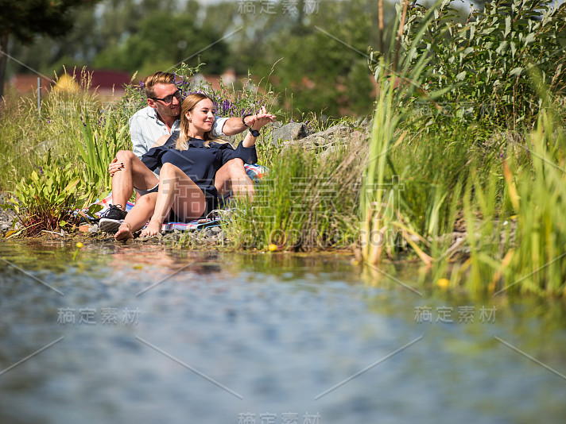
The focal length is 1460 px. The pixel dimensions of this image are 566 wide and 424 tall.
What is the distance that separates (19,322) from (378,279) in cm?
267

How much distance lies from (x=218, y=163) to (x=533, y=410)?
8.69m

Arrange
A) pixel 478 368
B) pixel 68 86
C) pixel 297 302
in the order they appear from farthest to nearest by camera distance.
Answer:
pixel 68 86 > pixel 297 302 > pixel 478 368

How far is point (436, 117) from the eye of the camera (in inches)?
523

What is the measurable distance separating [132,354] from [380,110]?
13.8 feet

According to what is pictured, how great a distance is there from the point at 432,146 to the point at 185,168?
2839mm

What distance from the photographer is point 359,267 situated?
9.77 m

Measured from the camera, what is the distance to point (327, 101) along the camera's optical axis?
7807 centimetres

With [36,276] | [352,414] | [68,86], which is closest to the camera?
[352,414]

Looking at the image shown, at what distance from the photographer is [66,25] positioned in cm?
3402

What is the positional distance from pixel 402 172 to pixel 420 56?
3509mm

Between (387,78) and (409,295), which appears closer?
(409,295)

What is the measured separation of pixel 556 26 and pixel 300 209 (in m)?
3.89

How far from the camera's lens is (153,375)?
5518mm

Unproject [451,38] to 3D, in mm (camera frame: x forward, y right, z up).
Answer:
(13434, 1551, 1594)

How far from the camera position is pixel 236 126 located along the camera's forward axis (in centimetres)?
1319

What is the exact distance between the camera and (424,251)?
33.8 ft

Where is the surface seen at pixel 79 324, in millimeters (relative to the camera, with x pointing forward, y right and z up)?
(7091, -989, -545)

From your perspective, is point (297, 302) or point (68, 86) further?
point (68, 86)

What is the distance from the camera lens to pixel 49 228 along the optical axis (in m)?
13.4

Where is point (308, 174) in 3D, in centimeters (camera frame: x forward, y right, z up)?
(1134, 20, 29)

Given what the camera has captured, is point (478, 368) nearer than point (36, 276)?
Yes

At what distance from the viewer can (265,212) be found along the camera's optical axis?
1122cm
